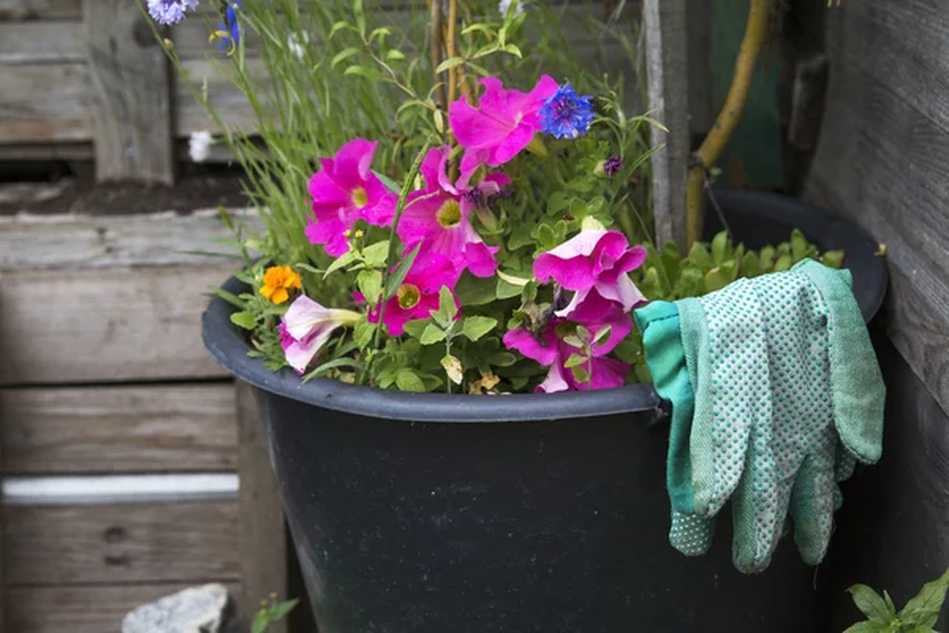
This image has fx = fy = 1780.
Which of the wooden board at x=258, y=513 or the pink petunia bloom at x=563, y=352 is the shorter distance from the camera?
pink petunia bloom
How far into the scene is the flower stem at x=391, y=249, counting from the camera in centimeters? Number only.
116.8
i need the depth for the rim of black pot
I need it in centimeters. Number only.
111.0
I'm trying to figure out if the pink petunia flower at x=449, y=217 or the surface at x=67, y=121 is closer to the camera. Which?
pink petunia flower at x=449, y=217
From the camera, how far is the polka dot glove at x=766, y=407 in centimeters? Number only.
110.6
